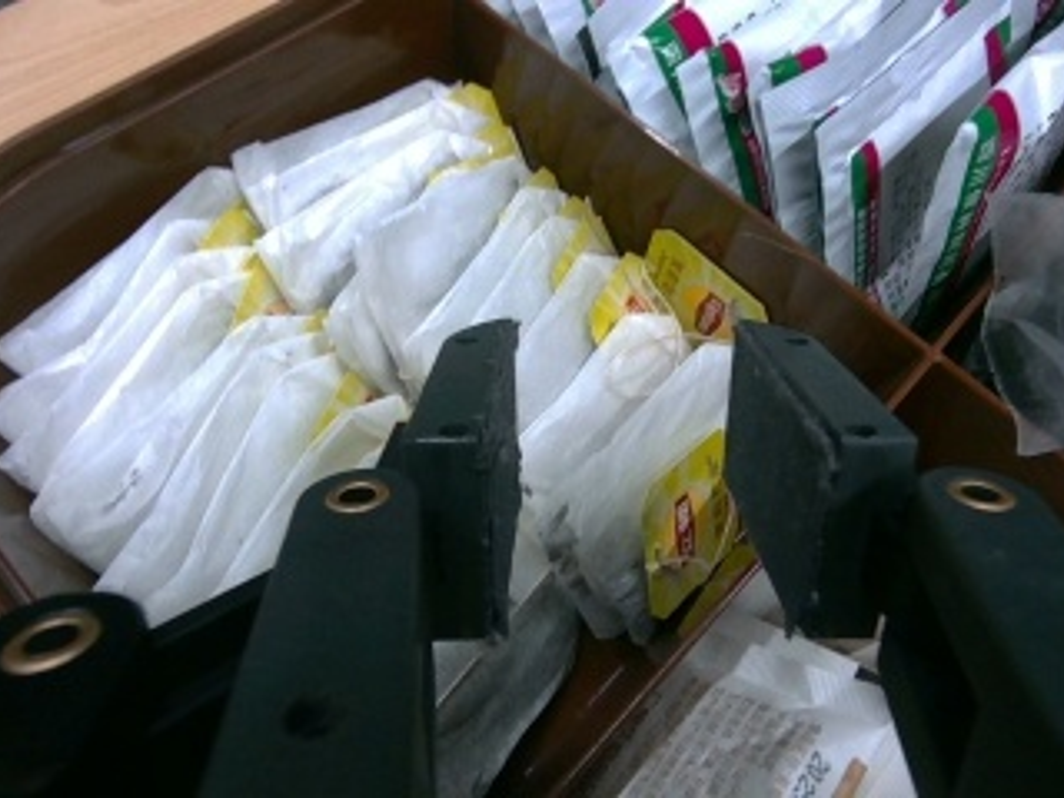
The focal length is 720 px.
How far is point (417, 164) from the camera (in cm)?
15.2
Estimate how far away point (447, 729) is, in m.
0.116
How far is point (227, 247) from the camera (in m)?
0.140
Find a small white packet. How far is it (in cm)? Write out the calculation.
Position in the image: (58, 324)
Edges: (10, 366), (235, 179)
Size in the image = √((235 − 10)² + (366 − 179)²) = 293 px
Actual size ≈ 5.2 cm
Depth = focal length × actual size ÷ size in the image = 720 × 5.2 ÷ 293 = 12.8 cm
